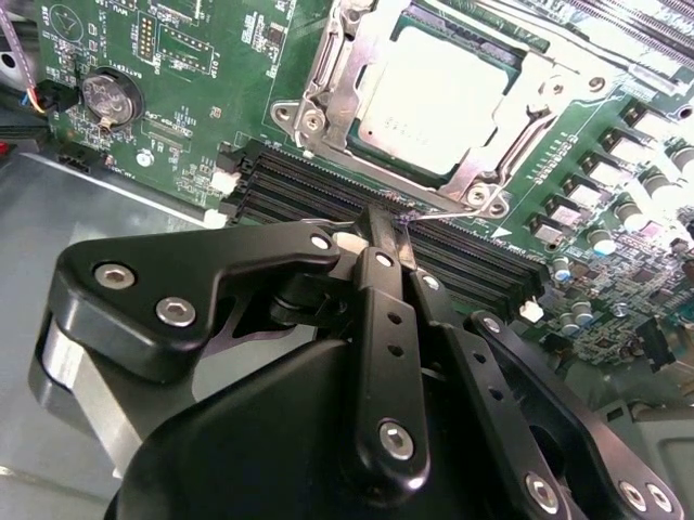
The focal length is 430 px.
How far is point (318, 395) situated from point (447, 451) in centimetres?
2.5

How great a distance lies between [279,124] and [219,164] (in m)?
0.028

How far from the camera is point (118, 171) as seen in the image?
0.198 m

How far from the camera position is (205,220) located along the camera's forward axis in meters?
0.184

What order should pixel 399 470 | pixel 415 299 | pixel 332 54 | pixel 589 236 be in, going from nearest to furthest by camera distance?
1. pixel 399 470
2. pixel 415 299
3. pixel 332 54
4. pixel 589 236

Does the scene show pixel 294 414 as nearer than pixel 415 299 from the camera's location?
Yes

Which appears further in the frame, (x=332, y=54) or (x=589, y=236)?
(x=589, y=236)

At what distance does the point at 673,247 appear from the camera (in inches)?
6.86

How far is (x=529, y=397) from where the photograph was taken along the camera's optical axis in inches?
3.97

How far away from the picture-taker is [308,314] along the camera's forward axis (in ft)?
0.365

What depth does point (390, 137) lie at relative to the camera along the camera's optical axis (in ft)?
0.511

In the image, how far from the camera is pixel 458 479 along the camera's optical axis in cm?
7.0

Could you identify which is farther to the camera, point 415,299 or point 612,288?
point 612,288

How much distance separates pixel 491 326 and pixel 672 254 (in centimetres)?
11.7

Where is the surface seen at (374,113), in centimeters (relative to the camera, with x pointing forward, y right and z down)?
(15.1, 1.0, -5.1)

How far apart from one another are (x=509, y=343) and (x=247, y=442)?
0.248ft

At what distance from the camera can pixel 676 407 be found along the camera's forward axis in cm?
18.4

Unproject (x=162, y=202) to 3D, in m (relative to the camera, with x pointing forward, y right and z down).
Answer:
(0.200, -0.086, -0.026)

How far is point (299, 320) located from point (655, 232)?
15.3 centimetres

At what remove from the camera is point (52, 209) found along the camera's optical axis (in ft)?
0.584

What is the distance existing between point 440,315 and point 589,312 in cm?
12.6

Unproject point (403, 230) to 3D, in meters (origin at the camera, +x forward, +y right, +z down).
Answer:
(0.152, 0.021, -0.010)

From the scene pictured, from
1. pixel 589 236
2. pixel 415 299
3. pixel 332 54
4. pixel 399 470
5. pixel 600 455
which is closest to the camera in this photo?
pixel 399 470
